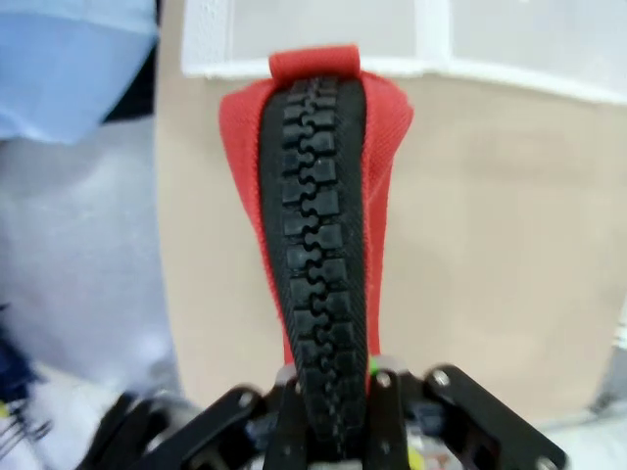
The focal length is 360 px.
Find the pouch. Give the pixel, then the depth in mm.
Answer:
[313, 195], 80 mm

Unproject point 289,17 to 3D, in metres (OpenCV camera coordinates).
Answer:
(-0.026, -0.225, 0.308)

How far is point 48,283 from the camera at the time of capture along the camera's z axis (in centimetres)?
158.0

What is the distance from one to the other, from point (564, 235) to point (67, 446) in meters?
3.245

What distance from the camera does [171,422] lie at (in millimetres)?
1628

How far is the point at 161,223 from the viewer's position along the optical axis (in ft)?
1.254

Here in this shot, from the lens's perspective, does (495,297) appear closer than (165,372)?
Yes

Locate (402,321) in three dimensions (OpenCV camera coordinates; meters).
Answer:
(0.095, 0.089, 0.378)

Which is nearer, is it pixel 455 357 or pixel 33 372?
pixel 455 357

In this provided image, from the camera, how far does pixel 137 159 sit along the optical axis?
132.9 cm

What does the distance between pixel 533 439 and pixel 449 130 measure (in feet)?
1.011

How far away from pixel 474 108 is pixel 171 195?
1.093ft

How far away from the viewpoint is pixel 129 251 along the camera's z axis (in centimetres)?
143.9

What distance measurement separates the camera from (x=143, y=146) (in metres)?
1.314

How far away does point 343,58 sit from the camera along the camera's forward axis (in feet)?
0.325

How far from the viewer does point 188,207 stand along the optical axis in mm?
373

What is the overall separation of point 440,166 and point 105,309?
5.717ft

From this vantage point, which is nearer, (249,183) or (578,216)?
(249,183)
